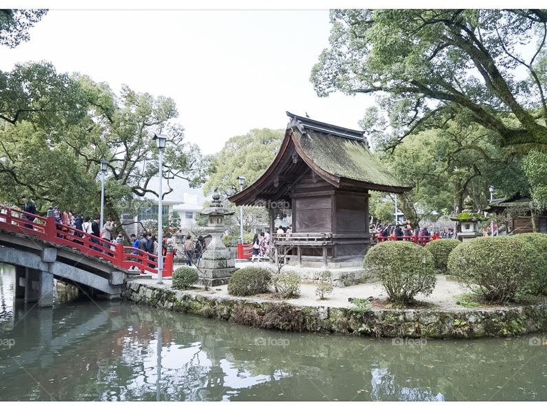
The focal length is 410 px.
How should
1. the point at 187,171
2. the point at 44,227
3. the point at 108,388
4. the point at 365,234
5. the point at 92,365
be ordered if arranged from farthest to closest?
the point at 187,171, the point at 365,234, the point at 44,227, the point at 92,365, the point at 108,388

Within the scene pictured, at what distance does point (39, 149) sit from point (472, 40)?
1595cm

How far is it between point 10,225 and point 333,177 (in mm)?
10352

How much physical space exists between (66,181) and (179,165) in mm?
10363

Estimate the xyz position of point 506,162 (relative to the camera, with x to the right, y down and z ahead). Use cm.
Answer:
(1205, -222, 2156)

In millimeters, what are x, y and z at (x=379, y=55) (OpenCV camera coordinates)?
(3150, -4427, 12233)

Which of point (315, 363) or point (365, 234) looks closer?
point (315, 363)

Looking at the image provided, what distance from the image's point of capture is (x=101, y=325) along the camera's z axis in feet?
36.7

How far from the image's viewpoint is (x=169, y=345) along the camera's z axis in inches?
356

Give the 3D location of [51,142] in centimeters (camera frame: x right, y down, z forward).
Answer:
(-913, -256, 1649)

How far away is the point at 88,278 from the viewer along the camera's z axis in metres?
14.3

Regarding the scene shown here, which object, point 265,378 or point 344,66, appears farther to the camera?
point 344,66

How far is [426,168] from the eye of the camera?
24.9m

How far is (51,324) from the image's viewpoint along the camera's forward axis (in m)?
11.2

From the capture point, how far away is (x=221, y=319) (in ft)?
37.4

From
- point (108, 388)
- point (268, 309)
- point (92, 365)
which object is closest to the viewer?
point (108, 388)

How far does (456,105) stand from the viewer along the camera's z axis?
18146 millimetres

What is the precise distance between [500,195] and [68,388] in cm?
2926

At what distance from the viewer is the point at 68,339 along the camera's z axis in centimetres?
962

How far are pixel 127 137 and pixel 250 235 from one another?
17.4 metres

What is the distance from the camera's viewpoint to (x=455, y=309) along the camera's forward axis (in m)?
9.48

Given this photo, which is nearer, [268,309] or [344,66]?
[268,309]

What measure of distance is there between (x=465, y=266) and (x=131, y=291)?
11067 mm
